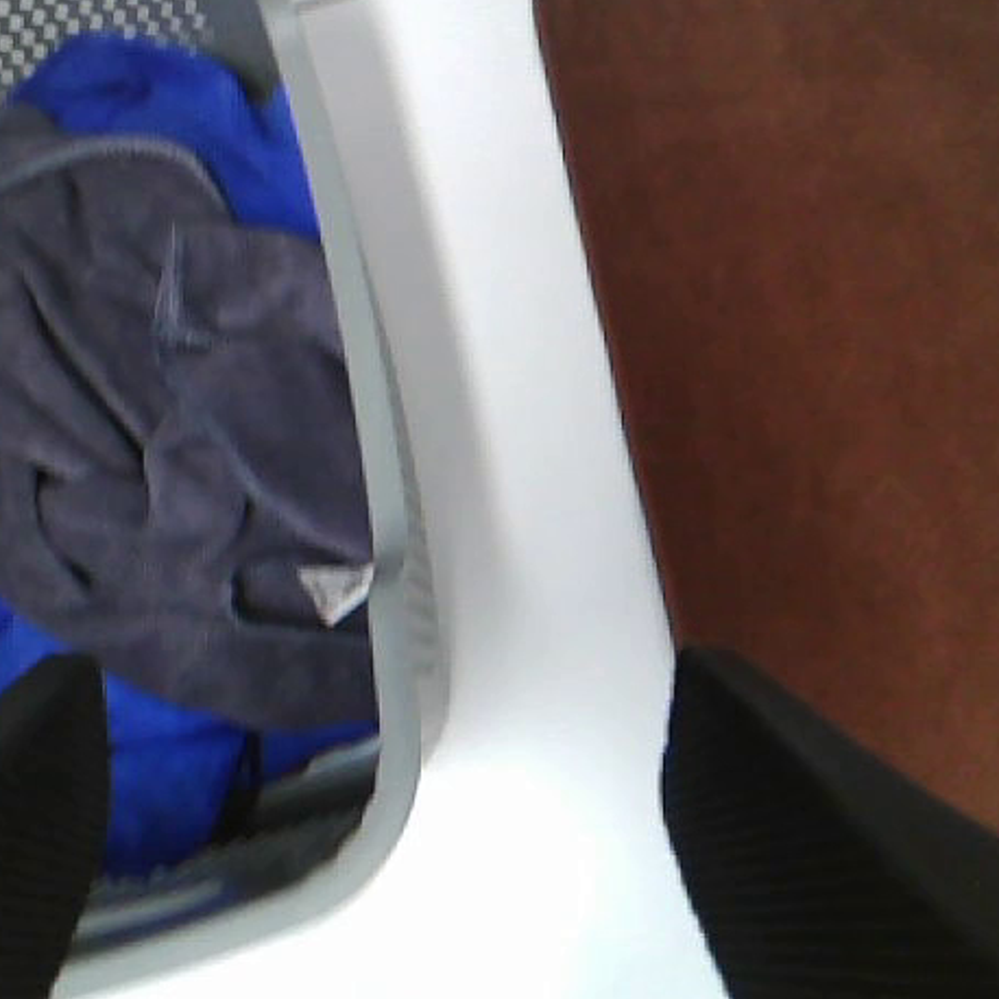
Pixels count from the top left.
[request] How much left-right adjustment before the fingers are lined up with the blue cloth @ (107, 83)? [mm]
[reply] Best guess: 113 millimetres left.
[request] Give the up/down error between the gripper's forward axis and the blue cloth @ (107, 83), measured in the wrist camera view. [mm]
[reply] 53 millimetres up in the wrist view.
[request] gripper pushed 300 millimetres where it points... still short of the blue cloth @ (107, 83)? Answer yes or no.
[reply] Yes
